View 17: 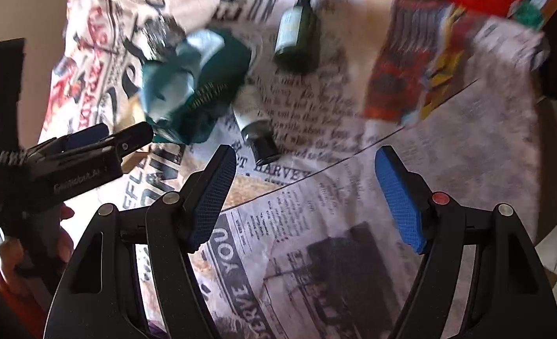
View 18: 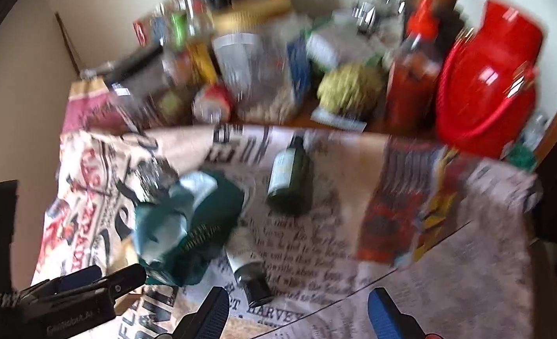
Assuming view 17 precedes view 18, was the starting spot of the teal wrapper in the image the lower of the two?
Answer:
no
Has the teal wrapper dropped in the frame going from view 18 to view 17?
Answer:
no
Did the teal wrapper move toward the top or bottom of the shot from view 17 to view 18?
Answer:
bottom
